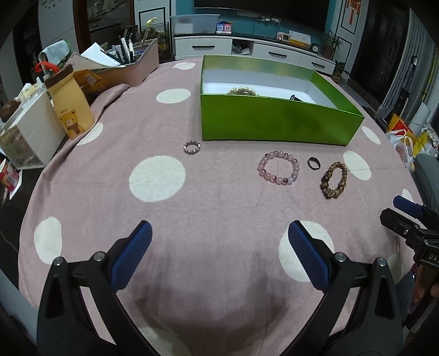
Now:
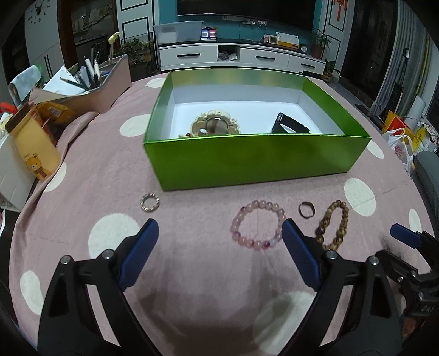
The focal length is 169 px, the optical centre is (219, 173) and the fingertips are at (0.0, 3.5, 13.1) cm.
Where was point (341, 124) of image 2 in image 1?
[341, 108]
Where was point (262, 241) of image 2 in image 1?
[282, 178]
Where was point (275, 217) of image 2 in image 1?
[290, 165]
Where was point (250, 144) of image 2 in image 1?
[275, 106]
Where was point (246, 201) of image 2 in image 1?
[268, 151]
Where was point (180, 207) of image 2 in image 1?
[218, 151]
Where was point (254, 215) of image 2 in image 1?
[274, 161]
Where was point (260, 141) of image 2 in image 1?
[280, 106]
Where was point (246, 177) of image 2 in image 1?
[267, 136]
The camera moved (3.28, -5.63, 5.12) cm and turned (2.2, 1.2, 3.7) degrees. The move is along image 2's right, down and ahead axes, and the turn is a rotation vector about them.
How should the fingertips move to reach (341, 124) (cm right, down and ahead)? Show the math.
Match in image 1: (341, 108)
Lens distortion: too large to triangulate
Depth by eye: about 21.3 cm
Right of the camera: about 19.7 cm
Down from the camera: about -8.0 cm
From the fingertips = (right, down, depth) - fingertips = (19.7, -8.0, 21.3) - (0.0, 3.5, 13.1) = (19.7, -11.5, 8.2) cm
Would the fingertips close on that exact spot? no
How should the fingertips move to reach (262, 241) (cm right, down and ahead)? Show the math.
Match in image 1: (282, 178)
Lens distortion: too large to triangulate
Depth by eye: about 15.0 cm
Right of the camera: about 4.1 cm
Down from the camera: about 6.6 cm
From the fingertips = (right, down, depth) - fingertips = (4.1, 6.6, 15.0) - (0.0, 3.5, 13.1) = (4.1, 3.1, 1.9) cm
Would the fingertips close on that exact spot? no
